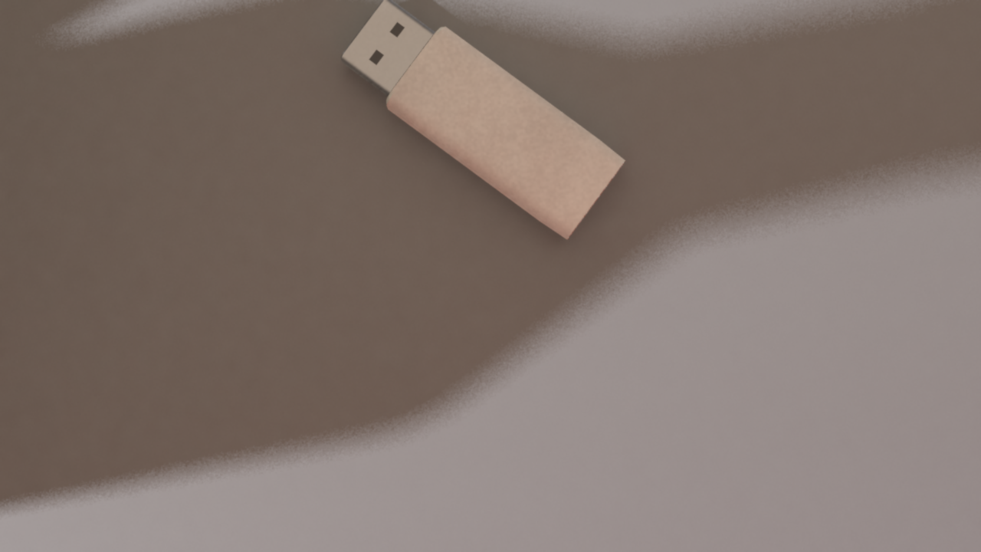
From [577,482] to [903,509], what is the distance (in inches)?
2.36

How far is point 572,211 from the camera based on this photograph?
0.342 metres

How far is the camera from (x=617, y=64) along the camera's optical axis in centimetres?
35.3

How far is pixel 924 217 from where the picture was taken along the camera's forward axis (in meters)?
0.352

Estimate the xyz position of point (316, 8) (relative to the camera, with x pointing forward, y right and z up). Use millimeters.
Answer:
(354, -32, 50)

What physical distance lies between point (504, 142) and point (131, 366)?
80 millimetres

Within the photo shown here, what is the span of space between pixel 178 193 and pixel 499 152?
0.198ft

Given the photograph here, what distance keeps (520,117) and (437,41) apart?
0.020m

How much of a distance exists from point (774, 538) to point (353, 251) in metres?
0.094

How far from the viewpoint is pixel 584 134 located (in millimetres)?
343

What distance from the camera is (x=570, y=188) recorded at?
1.123 ft

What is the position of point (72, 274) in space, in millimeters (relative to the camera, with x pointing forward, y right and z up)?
(351, -77, 0)

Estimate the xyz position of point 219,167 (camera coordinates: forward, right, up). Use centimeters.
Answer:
(35.2, -5.0, 2.0)

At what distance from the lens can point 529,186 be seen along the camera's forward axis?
0.342 meters

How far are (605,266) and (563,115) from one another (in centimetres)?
2.9

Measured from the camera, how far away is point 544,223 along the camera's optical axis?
34.7 centimetres

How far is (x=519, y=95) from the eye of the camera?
34.3 centimetres

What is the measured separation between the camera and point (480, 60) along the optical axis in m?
0.344
